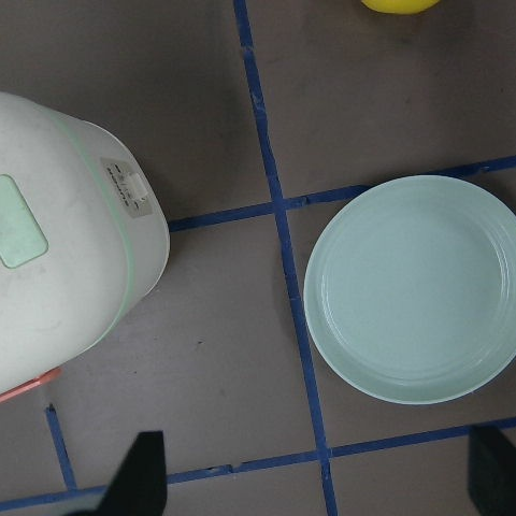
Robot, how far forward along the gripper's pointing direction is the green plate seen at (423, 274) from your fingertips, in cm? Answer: 28.3 centimetres.
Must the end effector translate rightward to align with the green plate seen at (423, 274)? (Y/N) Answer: Y
